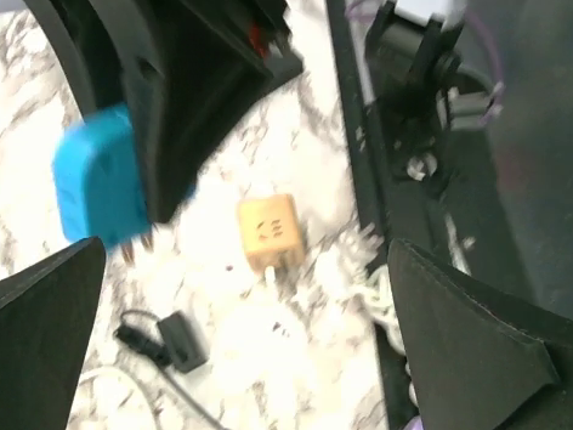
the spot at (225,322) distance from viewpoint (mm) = 479
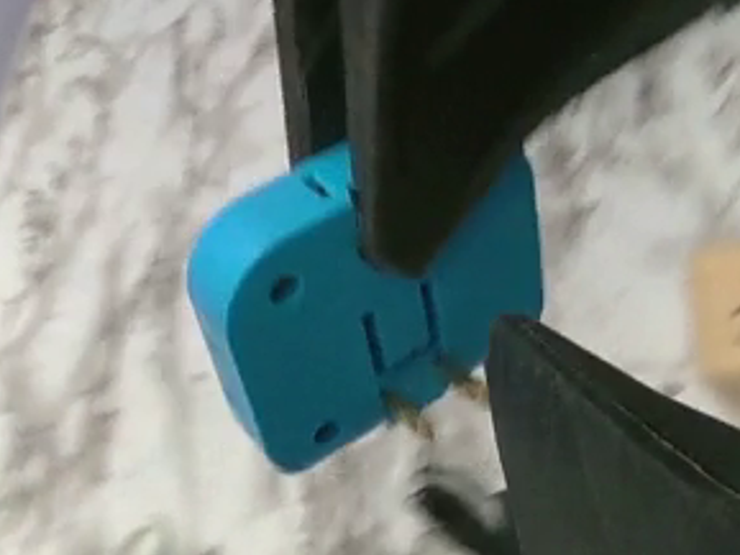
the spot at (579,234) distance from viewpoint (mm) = 537
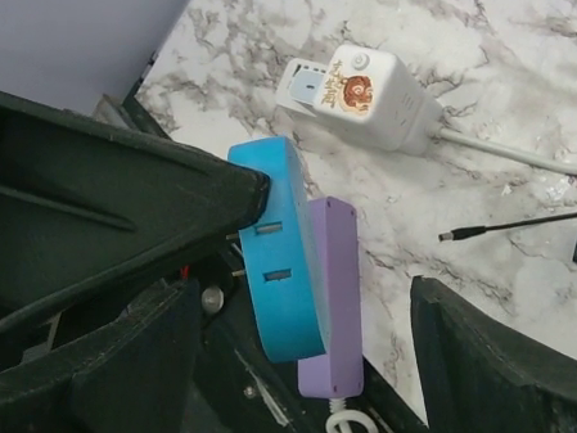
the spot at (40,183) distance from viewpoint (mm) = 138
